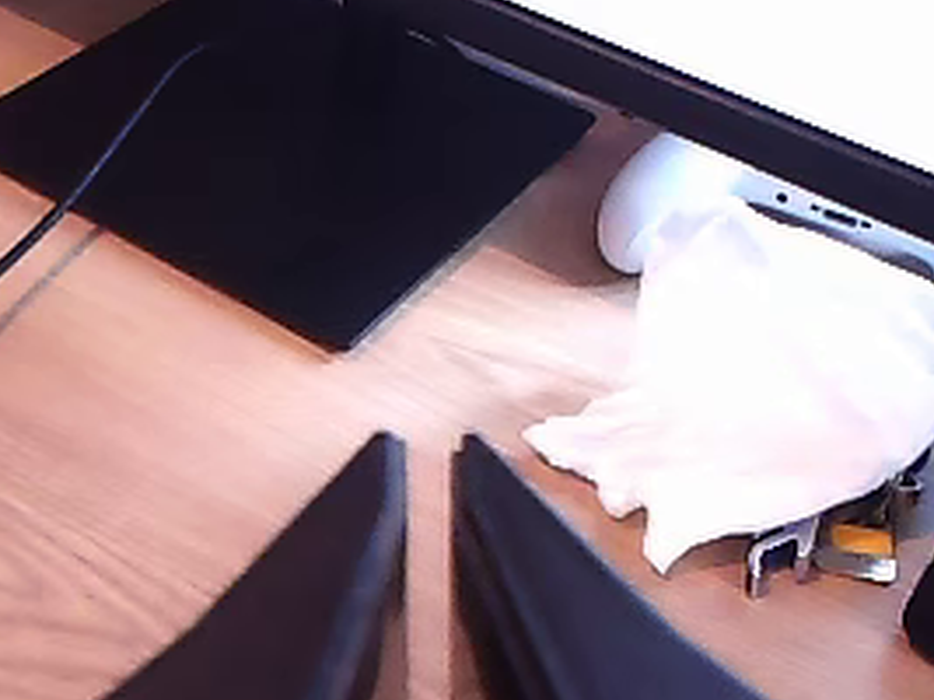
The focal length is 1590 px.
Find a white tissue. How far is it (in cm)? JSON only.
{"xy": [802, 365], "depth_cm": 47.9}
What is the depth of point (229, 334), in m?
0.531
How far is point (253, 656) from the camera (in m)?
0.092
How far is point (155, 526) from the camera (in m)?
0.460
